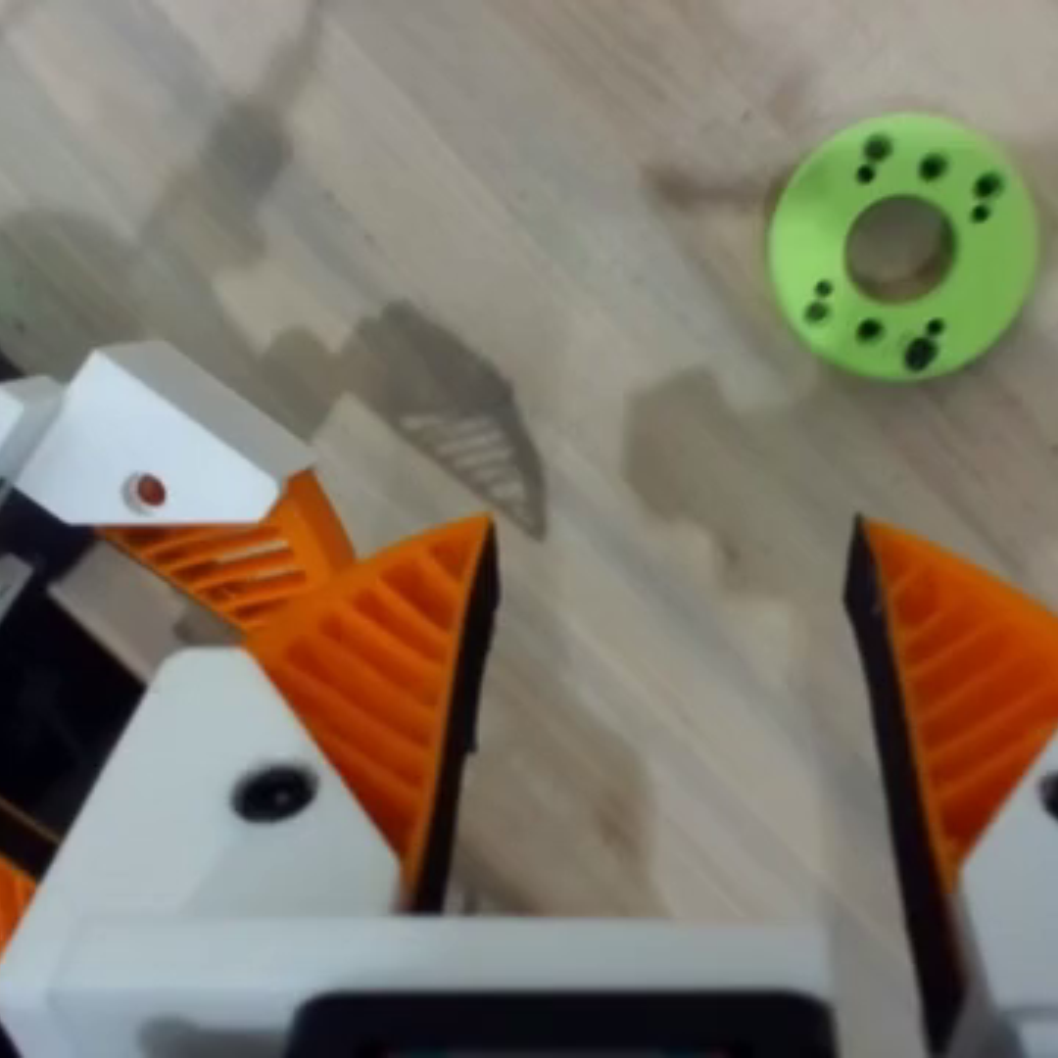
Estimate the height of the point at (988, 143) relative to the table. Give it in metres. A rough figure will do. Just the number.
0.02

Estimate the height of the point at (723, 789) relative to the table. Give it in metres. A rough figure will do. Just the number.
0.00

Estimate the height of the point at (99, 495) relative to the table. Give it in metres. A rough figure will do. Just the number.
0.17

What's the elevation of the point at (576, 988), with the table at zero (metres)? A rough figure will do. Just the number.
0.34

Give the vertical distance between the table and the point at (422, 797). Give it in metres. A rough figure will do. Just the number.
0.32

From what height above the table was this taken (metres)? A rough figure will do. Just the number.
0.40

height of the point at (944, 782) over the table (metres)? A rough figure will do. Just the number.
0.31

